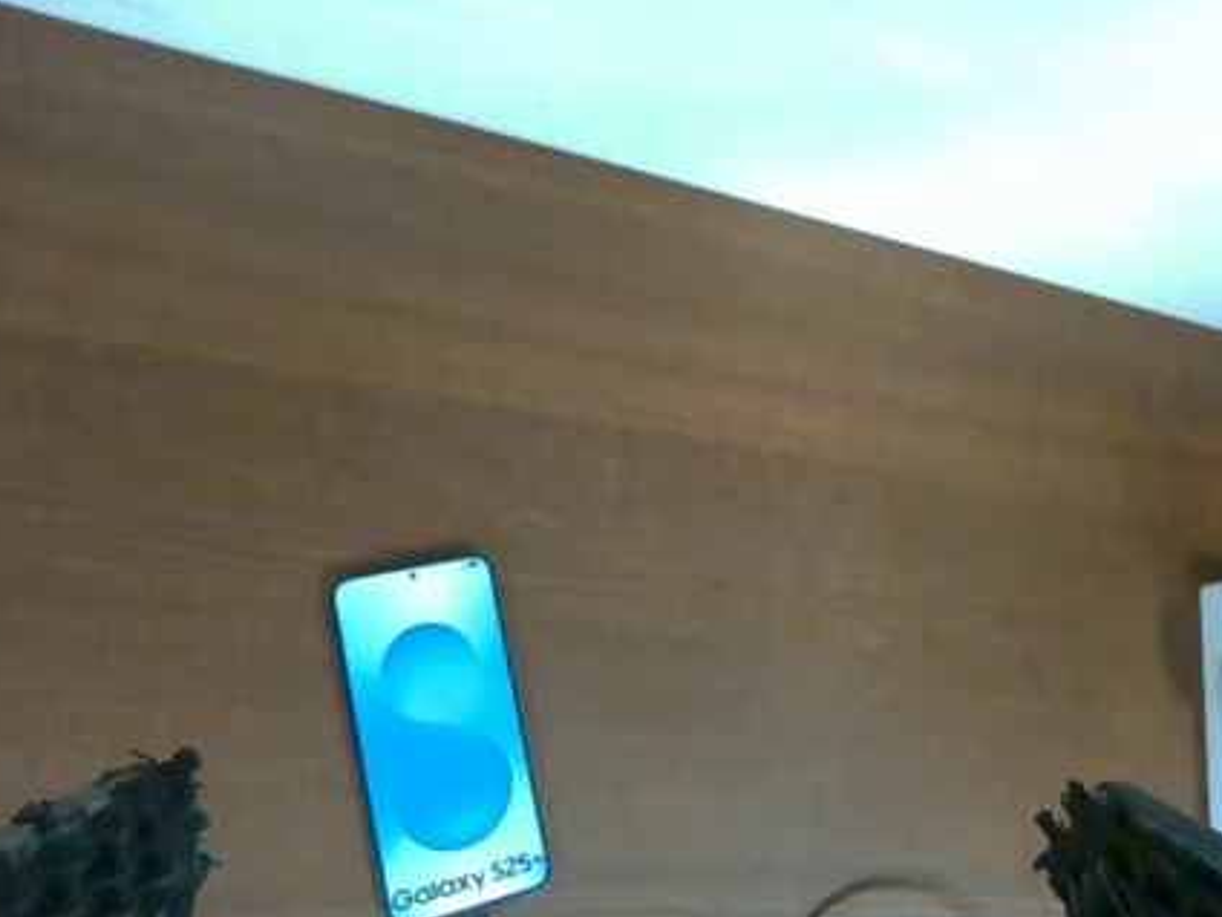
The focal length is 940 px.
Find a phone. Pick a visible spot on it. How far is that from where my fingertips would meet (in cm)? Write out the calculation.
Where the fingertips would meet: pixel (640, 827), depth ≈ 9.5 cm
Phone: pixel (451, 791), depth ≈ 42.6 cm
Ahead = object depth - fingertip depth = 42.6 - 9.5 = 33.1 cm
Right of the fingertips ≈ -9.0 cm
Down from the fingertips ≈ 10.1 cm
Distance = √(ahead² + right² + down²) = √(33.1² + (-9.0)² + 10.1²) = 35.8 cm
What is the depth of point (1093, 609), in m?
0.61
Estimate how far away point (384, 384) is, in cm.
45.5
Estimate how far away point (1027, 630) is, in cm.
58.1
